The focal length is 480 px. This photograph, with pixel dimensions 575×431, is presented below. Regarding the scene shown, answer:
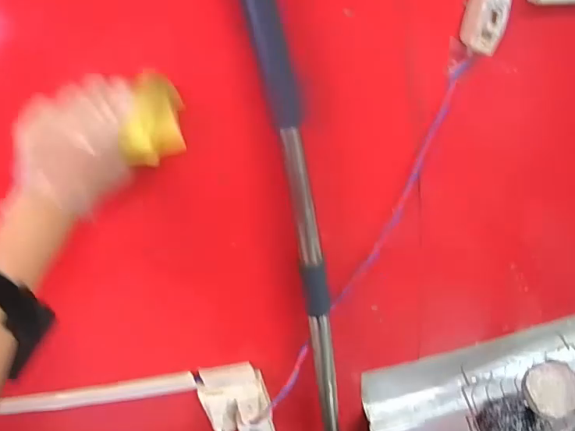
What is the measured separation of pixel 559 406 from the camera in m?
0.460

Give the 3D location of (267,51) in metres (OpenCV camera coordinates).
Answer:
(-0.012, -0.126, 0.354)

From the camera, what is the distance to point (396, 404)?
0.679 metres

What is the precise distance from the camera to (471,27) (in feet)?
1.240

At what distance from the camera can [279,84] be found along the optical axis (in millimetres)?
371

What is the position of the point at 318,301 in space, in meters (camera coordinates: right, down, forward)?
(0.033, 0.087, 0.491)

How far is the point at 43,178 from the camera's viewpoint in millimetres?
321

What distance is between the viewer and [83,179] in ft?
1.080

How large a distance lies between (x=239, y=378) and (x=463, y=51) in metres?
0.457

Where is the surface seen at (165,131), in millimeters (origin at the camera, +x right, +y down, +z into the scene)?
(-91, -65, 354)

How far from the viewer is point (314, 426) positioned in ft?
2.247

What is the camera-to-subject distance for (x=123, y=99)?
1.099ft

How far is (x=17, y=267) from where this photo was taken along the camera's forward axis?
1.042ft
